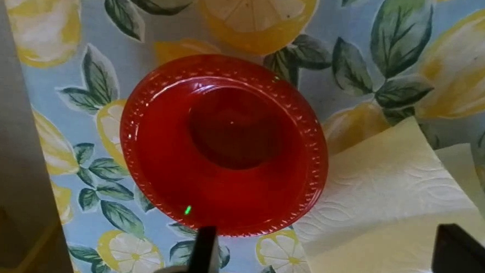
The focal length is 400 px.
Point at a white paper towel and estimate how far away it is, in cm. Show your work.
Pixel: (388, 214)
Edge pixels: (306, 260), (469, 182)
Span in pixels = √((469 − 306)² + (260 − 182)²) = 181 px
True span ≈ 13.5 cm
Distance from the camera = focal length × true span ÷ span in pixels = 400 × 13.5 ÷ 181 = 29.8 cm
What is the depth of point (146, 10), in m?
0.275
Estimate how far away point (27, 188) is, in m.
1.500
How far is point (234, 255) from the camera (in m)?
0.407
